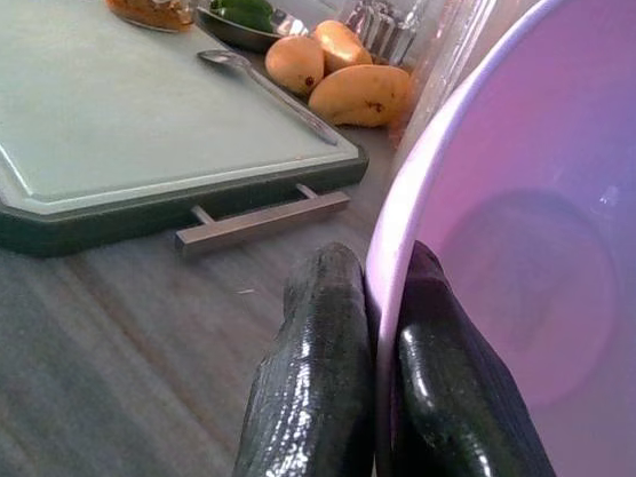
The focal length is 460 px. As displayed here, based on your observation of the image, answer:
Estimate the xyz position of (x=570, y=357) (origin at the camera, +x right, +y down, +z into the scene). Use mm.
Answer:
(80, 38, 144)

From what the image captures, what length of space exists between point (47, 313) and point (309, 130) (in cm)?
25.3

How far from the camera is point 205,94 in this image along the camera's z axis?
0.387m

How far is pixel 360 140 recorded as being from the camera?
46.3 centimetres

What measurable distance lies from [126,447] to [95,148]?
0.591 feet

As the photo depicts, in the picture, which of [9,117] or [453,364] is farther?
[9,117]

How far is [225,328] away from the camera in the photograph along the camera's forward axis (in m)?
0.234

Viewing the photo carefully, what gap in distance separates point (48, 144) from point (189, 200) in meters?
0.086

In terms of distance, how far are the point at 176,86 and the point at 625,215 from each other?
34.2 cm

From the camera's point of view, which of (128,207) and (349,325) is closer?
(349,325)

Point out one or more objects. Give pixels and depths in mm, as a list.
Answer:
- spoon (293, 105): 418 mm

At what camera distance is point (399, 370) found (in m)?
0.063

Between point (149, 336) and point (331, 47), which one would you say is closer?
point (149, 336)

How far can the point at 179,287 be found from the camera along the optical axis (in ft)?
0.801

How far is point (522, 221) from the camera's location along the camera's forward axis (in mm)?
135

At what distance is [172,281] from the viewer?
24.6 centimetres

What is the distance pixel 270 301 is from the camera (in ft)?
0.844

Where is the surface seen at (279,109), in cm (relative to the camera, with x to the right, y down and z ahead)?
(-3.5, -11.6, 41.3)
